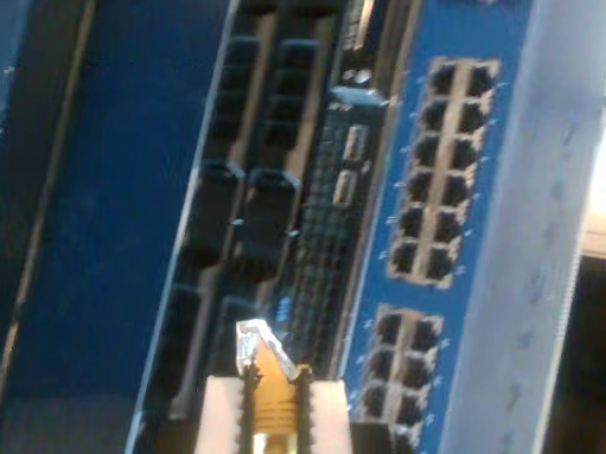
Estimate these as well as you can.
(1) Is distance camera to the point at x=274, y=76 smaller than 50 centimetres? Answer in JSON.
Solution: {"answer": true}
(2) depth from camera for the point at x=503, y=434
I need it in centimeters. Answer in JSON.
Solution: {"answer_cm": 35.7}
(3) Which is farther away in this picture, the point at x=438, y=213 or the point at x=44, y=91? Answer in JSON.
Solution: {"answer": "point at x=44, y=91"}
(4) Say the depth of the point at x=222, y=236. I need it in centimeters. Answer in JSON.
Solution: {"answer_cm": 30.3}
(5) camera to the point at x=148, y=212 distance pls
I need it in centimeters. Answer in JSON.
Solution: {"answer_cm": 34.2}
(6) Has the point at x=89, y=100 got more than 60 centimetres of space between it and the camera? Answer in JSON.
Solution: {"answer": false}
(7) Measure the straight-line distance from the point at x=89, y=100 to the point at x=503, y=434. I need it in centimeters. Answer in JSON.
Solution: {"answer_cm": 26.6}
